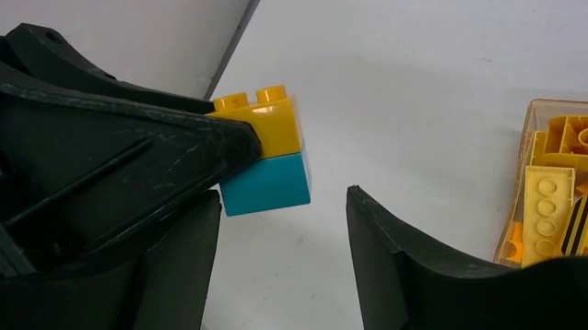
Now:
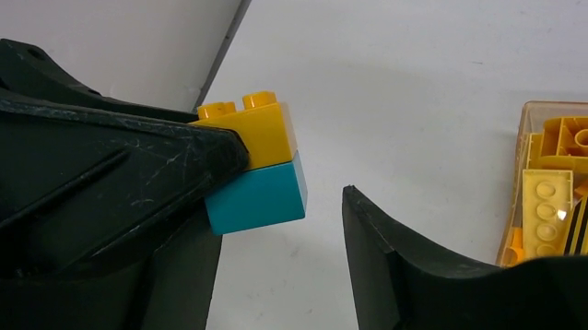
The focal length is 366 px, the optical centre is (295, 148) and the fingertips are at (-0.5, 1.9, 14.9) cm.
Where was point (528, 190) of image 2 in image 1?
[530, 186]
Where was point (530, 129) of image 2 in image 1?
[535, 127]
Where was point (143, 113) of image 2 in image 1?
[163, 104]
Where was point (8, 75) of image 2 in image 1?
[31, 60]
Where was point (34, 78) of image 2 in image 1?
[55, 64]
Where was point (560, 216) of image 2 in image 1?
[560, 212]
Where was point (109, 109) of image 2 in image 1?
[133, 99]
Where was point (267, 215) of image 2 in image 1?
[275, 200]
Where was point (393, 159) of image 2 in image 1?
[399, 152]
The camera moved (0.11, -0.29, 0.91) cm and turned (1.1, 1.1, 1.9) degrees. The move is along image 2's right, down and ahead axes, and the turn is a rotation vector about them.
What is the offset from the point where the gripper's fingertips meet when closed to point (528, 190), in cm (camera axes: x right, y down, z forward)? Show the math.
In image 1: (530, 186)
Lens distortion: small
Without the rotation = (530, 186) rotated by (-1.1, -1.1, -1.9) degrees = (522, 185)
Shift in x = 522 − 528 = -6 px, too small to triangulate
Depth ≈ 28.1 cm
Right of the camera ≈ 18.1 cm
Down from the camera ≈ 3.3 cm
Offset = (right, down, depth) − fingertips = (18.1, 3.3, 28.1) − (-0.5, 1.9, 14.9) = (18.6, 1.4, 13.2) cm
Is that point where the fingertips would close? no
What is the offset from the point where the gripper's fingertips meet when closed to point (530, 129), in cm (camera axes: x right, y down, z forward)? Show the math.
In image 1: (535, 127)
Lens distortion: small
Without the rotation = (535, 127) rotated by (-1.1, -1.1, -1.9) degrees = (524, 127)
Shift in x = 524 − 530 = -6 px, too small to triangulate
Depth ≈ 28.1 cm
Right of the camera ≈ 18.3 cm
Down from the camera ≈ -1.5 cm
Offset = (right, down, depth) − fingertips = (18.3, -1.5, 28.1) − (-0.5, 1.9, 14.9) = (18.8, -3.4, 13.2) cm
Is that point where the fingertips would close? no
